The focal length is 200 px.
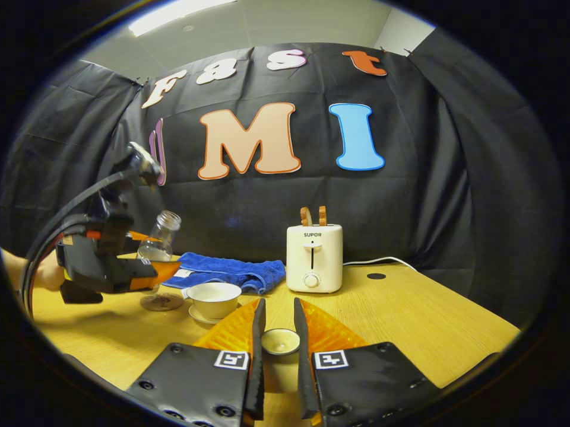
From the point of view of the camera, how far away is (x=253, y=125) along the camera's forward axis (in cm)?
61.4

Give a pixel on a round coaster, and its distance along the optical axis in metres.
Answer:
(161, 302), 0.282 metres

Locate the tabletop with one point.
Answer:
[405,314]

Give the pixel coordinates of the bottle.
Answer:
[161, 238]

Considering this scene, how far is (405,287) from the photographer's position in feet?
1.16

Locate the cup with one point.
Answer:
[214,298]

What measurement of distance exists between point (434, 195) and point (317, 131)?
19.36 inches

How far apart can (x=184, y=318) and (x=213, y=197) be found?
1.659 ft

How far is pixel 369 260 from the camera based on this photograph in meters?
0.59

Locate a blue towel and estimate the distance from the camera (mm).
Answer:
(228, 271), 448 mm

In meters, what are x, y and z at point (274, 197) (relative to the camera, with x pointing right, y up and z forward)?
(-0.035, 0.062, 0.629)

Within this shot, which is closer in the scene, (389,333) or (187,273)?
(389,333)

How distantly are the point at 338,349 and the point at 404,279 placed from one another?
468 millimetres

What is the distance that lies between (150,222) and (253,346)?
35.61 inches

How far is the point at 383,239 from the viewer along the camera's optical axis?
1.881 feet

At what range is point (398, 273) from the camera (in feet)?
1.52

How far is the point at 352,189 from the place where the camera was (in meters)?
0.58

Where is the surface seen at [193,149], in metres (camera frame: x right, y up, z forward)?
(-0.365, 0.298, 0.659)

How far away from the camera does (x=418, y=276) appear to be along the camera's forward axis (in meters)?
0.41

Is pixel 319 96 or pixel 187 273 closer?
pixel 187 273

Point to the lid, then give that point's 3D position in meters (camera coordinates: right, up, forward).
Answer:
(281, 342), at (-0.002, -0.094, 0.094)

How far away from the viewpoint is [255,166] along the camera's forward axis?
62.5 centimetres
